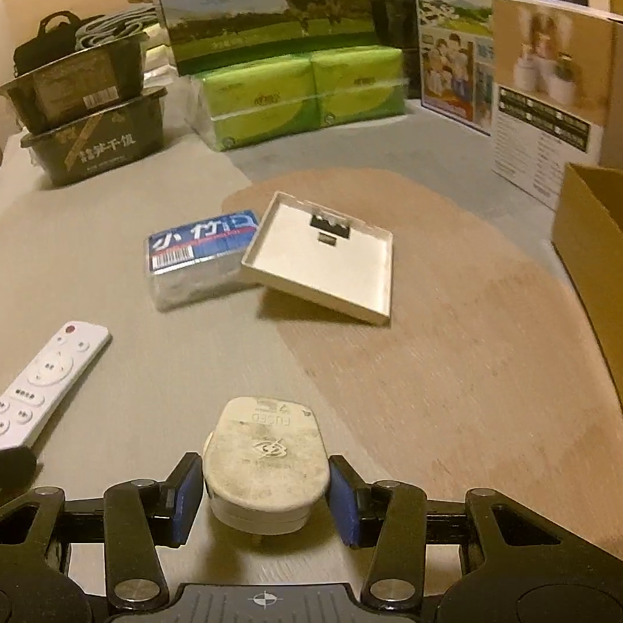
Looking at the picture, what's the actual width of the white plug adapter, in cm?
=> 3.8 centimetres
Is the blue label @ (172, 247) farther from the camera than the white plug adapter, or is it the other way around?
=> the blue label
